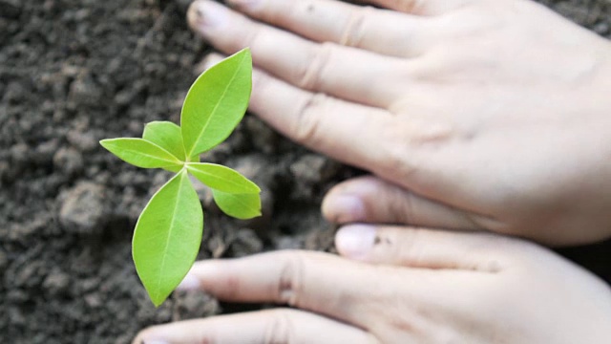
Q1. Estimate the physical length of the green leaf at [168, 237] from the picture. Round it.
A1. I'd put the green leaf at [168, 237] at 4 cm.

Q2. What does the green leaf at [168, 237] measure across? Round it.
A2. My estimate is 2 cm.

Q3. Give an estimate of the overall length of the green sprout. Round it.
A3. Approximately 8 cm.

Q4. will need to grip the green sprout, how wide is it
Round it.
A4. I'd say 5 cm.

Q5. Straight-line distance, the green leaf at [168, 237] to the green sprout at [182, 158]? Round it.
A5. ~3 cm

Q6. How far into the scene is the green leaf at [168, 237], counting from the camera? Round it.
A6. 27 cm.

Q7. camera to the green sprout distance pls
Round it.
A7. 29 cm, roughly.

